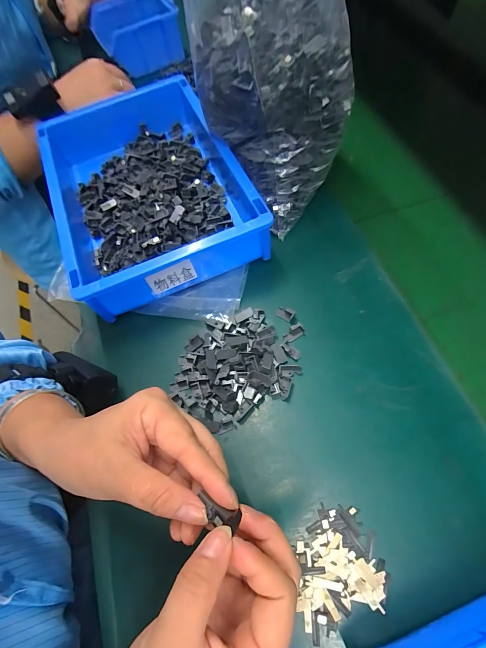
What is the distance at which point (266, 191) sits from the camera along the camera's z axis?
0.392 meters

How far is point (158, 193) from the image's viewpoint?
0.421 metres

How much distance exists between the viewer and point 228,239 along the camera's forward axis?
0.322 meters

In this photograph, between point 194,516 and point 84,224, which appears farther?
point 84,224

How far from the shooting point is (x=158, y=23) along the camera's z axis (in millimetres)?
614

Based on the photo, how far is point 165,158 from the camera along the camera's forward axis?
1.556ft

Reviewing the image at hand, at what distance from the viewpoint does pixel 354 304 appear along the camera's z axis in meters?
0.340

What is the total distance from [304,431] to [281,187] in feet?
0.900

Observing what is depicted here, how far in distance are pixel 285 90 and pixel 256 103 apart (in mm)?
28

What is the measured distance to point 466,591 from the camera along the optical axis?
0.654 feet

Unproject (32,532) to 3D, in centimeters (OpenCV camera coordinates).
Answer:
(-14.6, 14.7, 20.5)

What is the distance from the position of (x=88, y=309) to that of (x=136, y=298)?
0.061 m

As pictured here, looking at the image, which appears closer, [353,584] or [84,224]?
[353,584]

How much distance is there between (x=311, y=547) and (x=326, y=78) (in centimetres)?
42.1

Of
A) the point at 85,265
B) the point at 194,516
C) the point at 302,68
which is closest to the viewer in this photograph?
the point at 194,516

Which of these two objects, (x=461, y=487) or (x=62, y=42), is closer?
(x=461, y=487)

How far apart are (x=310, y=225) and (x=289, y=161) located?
3.03 inches

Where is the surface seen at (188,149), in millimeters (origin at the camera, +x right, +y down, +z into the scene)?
(-74, -235, 480)

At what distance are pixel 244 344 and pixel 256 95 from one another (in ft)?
0.745

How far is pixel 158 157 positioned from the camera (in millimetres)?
476

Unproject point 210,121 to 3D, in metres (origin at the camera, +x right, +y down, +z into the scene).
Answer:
(-0.034, -0.215, 0.382)

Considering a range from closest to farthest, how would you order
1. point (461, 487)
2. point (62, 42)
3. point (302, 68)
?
point (461, 487) < point (302, 68) < point (62, 42)

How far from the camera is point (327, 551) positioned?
0.738 ft
